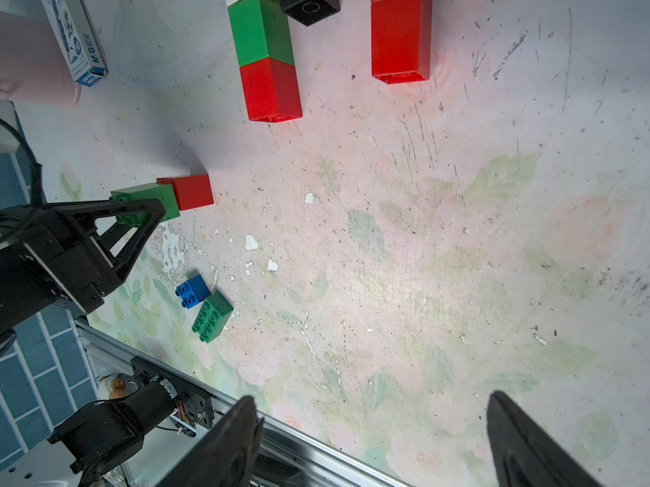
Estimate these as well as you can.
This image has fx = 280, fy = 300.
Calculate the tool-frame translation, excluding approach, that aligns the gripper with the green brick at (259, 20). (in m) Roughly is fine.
Left 0.08 metres and up 0.13 metres
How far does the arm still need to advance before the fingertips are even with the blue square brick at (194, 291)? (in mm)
About 242 millimetres
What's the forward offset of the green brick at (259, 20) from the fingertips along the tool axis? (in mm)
About 199 millimetres
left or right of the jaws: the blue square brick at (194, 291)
Left
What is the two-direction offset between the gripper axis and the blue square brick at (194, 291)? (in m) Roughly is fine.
Left 0.23 metres and down 0.13 metres
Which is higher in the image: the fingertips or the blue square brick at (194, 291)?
The blue square brick at (194, 291)
